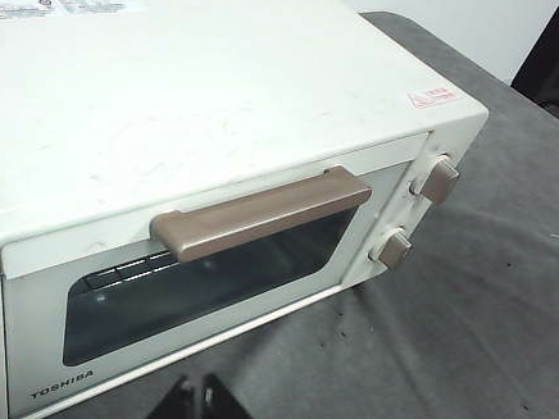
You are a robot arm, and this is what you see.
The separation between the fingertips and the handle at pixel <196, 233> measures 158 mm.
